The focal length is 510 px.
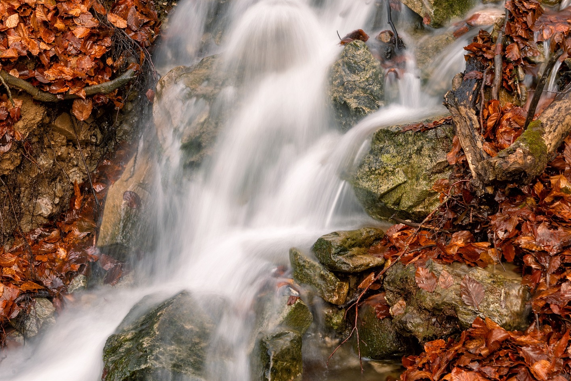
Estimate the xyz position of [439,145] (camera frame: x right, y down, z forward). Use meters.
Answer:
(1.16, -0.34, 3.89)

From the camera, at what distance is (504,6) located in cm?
420

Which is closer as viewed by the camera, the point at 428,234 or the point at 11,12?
the point at 428,234

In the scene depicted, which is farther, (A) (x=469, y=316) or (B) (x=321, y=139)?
(B) (x=321, y=139)

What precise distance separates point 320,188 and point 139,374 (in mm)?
2078

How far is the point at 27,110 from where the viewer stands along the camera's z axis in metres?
4.76

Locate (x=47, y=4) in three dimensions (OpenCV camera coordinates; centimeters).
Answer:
(-229, -178, 472)

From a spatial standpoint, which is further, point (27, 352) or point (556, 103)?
point (27, 352)

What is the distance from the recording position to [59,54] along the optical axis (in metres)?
4.75

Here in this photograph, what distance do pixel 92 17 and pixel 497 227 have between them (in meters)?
4.15

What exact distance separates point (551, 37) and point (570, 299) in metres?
1.95

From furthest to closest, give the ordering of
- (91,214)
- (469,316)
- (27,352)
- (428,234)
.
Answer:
(91,214)
(27,352)
(428,234)
(469,316)

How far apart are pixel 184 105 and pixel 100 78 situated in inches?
36.8

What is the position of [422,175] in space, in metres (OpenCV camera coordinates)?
(1.02, -0.11, 3.84)

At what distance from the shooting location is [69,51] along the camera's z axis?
4821 millimetres

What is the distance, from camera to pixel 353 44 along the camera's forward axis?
4.76 meters

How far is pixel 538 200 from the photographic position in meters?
3.17

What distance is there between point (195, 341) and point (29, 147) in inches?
108

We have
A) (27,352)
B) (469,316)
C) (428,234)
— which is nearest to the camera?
(469,316)

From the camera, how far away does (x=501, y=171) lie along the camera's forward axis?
3.07m

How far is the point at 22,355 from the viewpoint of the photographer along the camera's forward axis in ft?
14.1

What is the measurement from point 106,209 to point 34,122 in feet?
3.61

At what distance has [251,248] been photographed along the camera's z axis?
14.2ft
